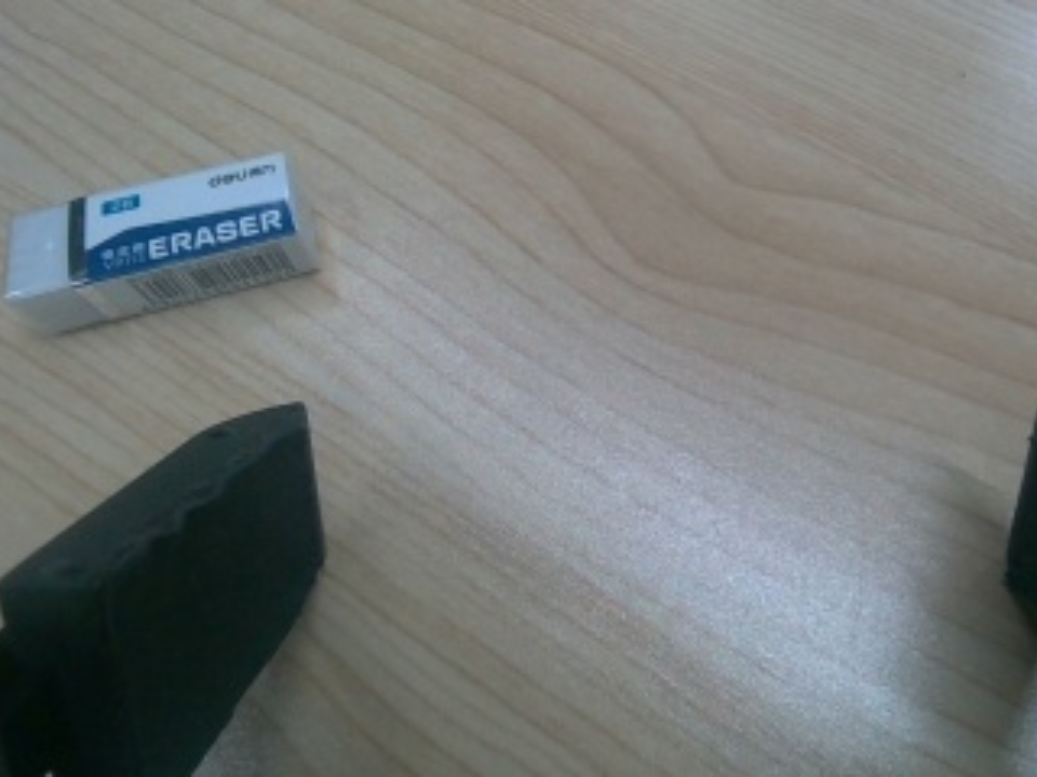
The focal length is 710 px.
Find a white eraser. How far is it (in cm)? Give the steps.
Location: (150, 247)
Opposite edges: (7, 278), (304, 212)
Span in the image = √((304 − 7)² + (278 − 212)²) = 304 px
True span ≈ 4.4 cm
Depth = focal length × true span ÷ span in the image = 710 × 4.4 ÷ 304 = 10.3 cm
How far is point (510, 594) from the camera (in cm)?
9.5
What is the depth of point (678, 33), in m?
0.145
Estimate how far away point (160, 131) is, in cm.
13.3
